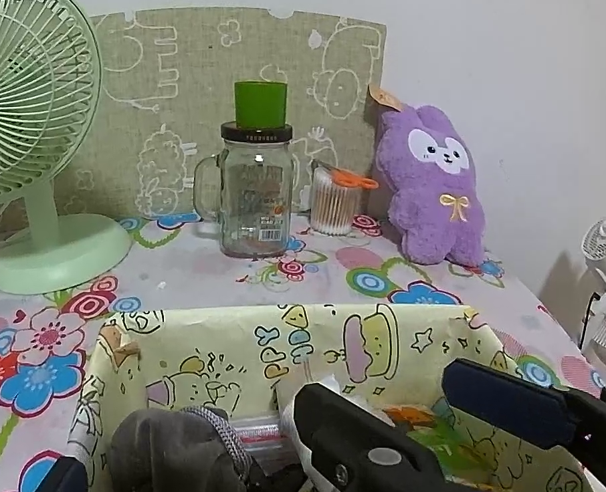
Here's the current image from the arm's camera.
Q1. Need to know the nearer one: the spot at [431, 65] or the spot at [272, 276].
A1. spot at [272, 276]

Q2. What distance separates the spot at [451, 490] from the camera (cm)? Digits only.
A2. 6.1

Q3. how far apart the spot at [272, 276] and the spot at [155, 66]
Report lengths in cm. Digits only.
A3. 30.0

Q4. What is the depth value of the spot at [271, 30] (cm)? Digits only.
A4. 47.1

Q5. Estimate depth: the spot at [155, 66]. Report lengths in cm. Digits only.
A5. 45.6

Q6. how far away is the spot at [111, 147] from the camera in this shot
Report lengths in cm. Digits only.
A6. 48.4

